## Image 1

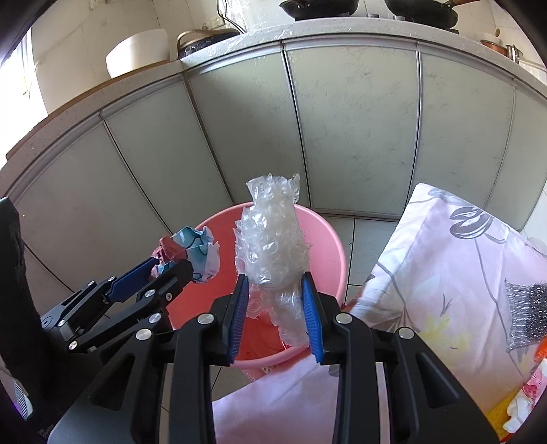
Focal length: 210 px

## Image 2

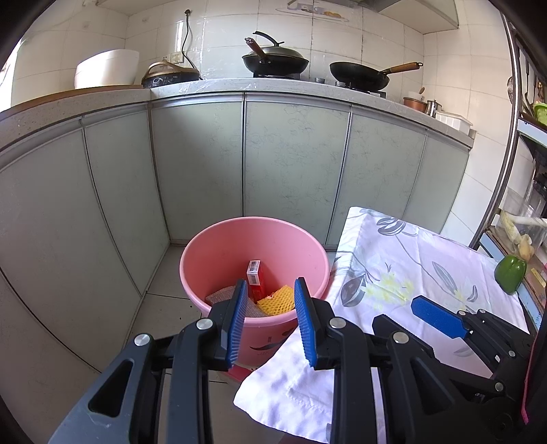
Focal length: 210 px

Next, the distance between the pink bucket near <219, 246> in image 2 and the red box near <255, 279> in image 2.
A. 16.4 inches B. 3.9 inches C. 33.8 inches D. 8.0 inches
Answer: B
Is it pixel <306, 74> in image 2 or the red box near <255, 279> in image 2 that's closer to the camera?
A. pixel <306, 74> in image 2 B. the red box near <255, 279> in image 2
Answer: B
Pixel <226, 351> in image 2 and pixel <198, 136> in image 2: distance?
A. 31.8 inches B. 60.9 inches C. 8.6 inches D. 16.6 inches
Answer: A
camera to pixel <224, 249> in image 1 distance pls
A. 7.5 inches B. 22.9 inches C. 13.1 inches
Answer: C
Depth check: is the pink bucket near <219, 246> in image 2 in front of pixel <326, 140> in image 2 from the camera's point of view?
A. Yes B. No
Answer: A
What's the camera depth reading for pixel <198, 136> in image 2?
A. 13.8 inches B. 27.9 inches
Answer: B
